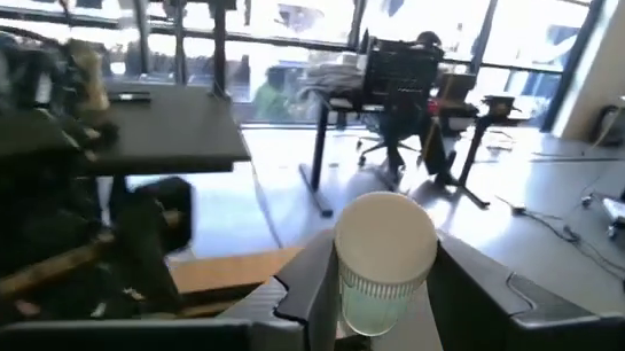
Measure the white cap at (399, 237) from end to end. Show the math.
True size ≈ 2.6 cm
Edges: (335, 237), (437, 237)
Size in the image = 437 - 335 = 102 px
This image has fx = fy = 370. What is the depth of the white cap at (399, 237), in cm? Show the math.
Distance = focal length · true size / size in the image = 370 · 2.6 / 102 = 9.4 cm
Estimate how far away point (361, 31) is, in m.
3.795
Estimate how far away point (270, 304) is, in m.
0.063
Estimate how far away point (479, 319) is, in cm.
6.9
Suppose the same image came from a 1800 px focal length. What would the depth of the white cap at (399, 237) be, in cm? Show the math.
Distance = focal length · true size / size in the image = 1800 · 2.6 / 102 = 45.9 cm
